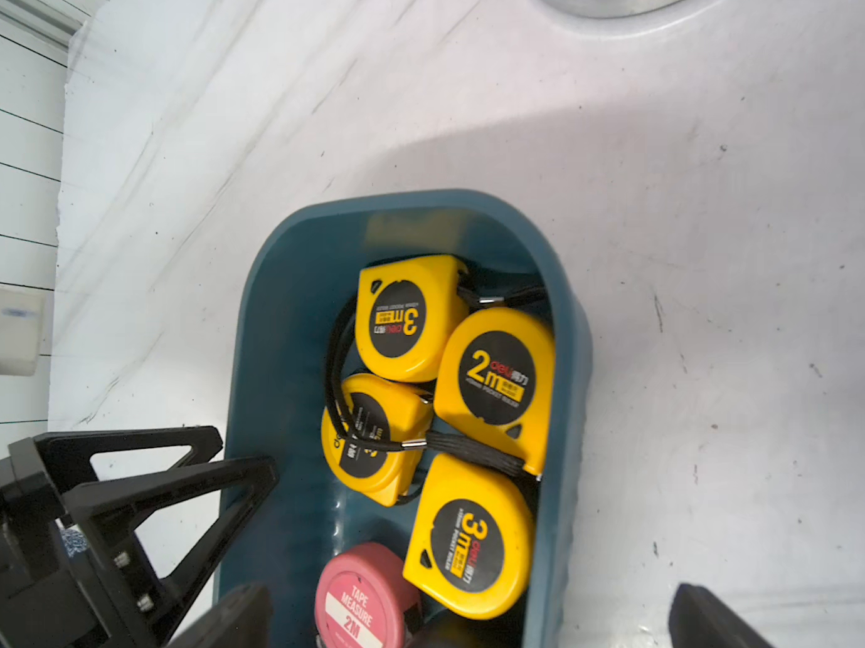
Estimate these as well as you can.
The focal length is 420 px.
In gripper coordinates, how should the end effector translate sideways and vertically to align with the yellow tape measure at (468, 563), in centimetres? left: 0.2 centimetres, down: 5.3 centimetres
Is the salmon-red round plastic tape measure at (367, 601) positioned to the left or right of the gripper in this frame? left
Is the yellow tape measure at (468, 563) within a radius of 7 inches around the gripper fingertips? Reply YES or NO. YES
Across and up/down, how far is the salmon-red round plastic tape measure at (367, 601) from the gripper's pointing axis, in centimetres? left: 4.9 centimetres, down: 9.0 centimetres
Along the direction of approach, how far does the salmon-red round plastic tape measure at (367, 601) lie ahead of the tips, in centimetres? 6.7 centimetres
